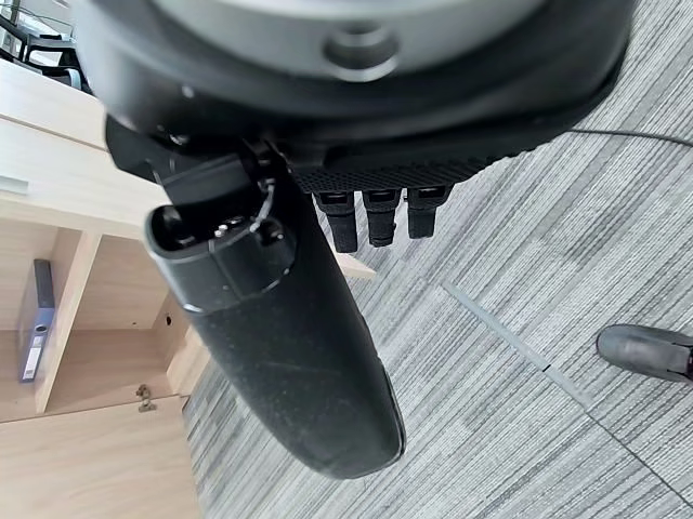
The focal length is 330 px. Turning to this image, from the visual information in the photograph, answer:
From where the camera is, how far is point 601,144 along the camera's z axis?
0.532 meters

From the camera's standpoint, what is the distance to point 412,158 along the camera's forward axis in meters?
0.064

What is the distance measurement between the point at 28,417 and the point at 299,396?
1.243m

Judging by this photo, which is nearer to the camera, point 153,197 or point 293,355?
point 293,355

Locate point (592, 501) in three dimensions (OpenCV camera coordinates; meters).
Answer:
(0.369, 0.344, 0.484)

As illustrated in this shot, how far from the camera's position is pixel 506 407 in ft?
1.879

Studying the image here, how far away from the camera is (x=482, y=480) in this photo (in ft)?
1.920

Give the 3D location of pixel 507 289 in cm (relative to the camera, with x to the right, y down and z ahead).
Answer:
(29.5, 3.6, 59.4)

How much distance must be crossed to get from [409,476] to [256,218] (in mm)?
768

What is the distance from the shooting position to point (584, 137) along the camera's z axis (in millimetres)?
548

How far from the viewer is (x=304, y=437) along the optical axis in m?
0.079

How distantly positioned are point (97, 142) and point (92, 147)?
55 millimetres

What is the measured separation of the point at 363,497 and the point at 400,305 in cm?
44.0

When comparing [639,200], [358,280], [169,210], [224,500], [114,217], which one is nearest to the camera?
[169,210]

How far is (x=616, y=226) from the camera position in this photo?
0.509 meters

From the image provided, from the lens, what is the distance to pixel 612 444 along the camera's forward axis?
1.562 ft

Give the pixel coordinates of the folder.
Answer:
[36,320]

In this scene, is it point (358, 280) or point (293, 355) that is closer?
point (293, 355)
